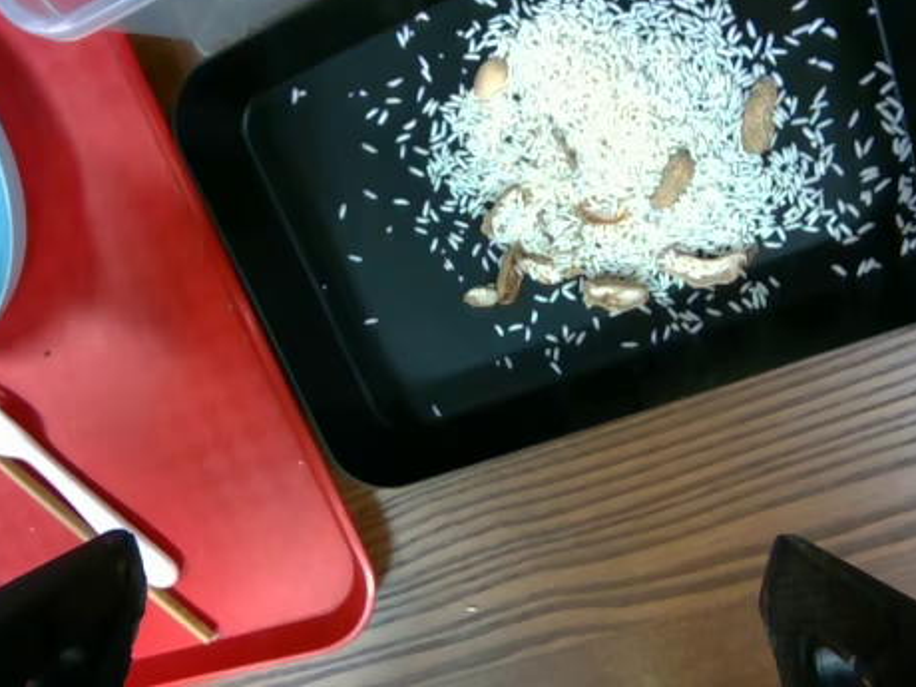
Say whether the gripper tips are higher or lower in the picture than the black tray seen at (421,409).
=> Lower.
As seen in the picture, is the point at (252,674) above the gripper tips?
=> No.
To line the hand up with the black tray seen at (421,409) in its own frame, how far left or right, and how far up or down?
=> 2 cm left, then 9 cm down.
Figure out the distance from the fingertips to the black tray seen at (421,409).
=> 21 cm.
